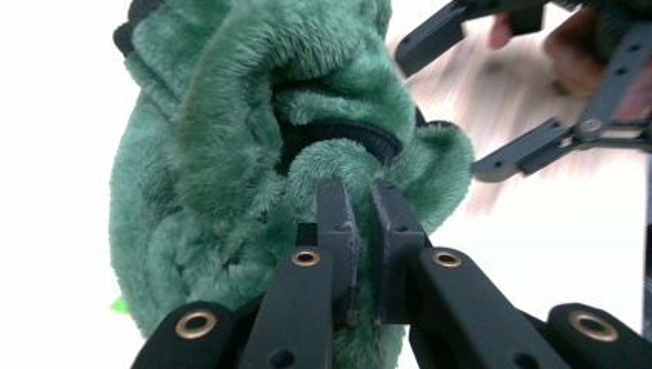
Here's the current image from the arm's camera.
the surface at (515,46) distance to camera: 240 mm
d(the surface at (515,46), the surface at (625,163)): 106 mm
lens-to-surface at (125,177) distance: 118 mm
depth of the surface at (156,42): 121 mm
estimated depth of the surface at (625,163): 215 mm
